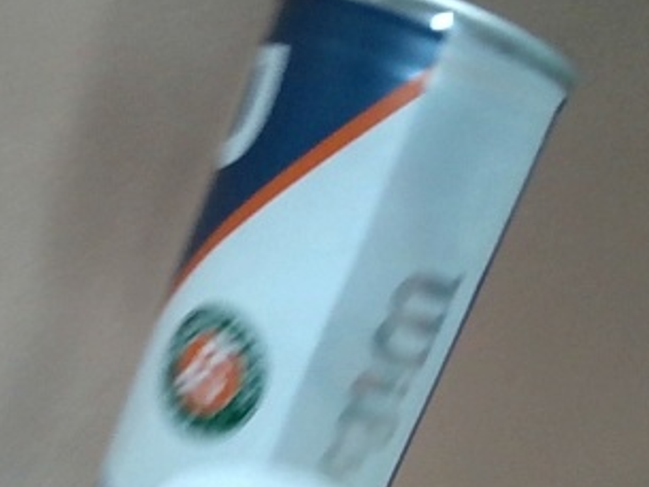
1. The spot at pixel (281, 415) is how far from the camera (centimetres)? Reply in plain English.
The spot at pixel (281, 415) sits 17.9 centimetres from the camera.
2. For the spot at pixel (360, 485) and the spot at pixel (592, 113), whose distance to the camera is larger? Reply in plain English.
Between the spot at pixel (360, 485) and the spot at pixel (592, 113), the greater distance from the camera belongs to the spot at pixel (592, 113).
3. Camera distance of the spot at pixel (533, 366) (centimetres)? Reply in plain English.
From the viewpoint of this photo, the spot at pixel (533, 366) is 27.0 centimetres away.
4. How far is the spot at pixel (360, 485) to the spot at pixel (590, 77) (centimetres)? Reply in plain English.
In the real scene, the spot at pixel (360, 485) and the spot at pixel (590, 77) are separated by 14.4 centimetres, point to point.
